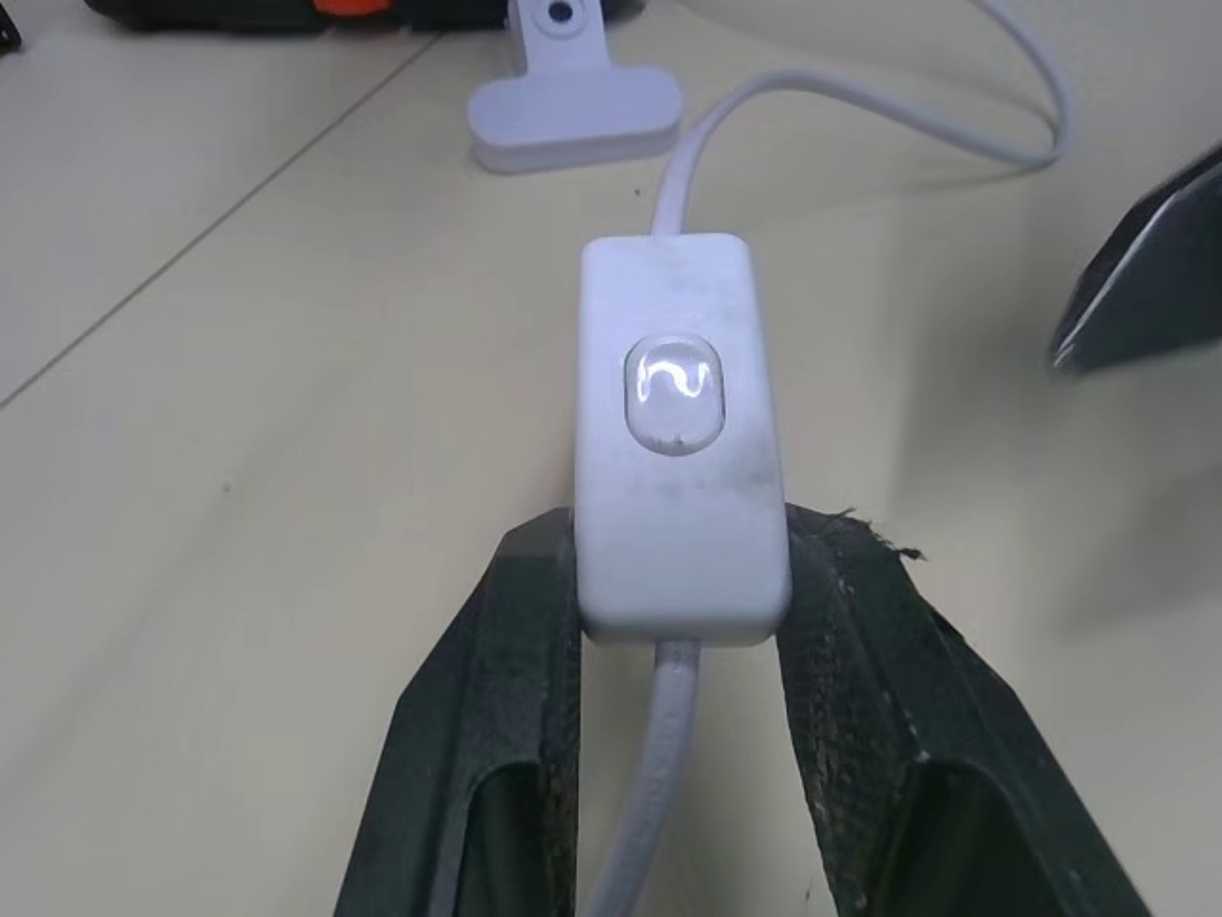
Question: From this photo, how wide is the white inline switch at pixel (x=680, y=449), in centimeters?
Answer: About 2.3 centimeters.

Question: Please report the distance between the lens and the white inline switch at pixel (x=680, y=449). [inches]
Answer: About 3.4 inches.

